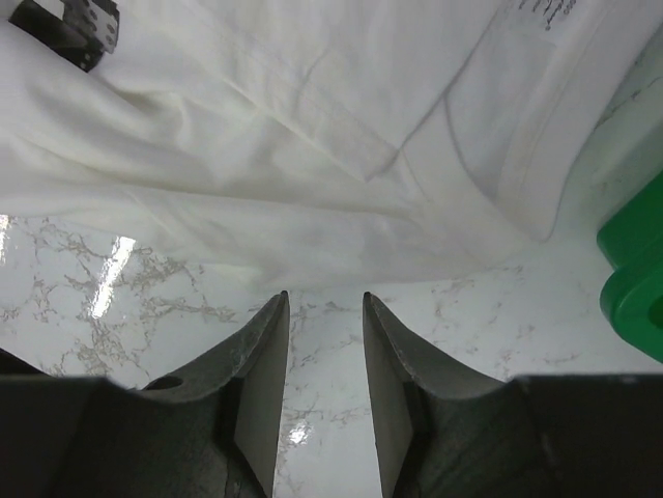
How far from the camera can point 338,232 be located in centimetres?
21.1

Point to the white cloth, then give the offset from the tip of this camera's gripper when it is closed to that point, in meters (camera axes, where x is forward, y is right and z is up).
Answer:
(311, 134), offset (0.046, -0.007, 0.076)

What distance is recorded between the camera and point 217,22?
0.589 ft

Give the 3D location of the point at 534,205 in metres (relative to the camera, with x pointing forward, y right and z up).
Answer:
(0.193, 0.098, 0.021)

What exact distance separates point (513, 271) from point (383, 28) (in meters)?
0.134

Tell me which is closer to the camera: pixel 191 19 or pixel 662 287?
pixel 662 287

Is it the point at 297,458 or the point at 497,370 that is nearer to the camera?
the point at 497,370

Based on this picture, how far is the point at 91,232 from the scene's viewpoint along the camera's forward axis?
9.79 inches

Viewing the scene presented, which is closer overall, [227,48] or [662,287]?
[662,287]

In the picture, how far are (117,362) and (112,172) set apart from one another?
0.513 feet

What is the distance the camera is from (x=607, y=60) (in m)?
0.160

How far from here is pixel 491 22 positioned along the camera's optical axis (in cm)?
16.1

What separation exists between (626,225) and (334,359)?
0.569 ft

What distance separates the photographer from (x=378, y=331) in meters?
0.107

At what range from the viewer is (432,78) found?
17.5 centimetres

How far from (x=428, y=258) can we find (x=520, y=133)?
0.075 metres

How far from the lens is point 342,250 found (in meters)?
0.218

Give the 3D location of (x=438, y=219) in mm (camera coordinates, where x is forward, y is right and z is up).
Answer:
(204, 55, 15)
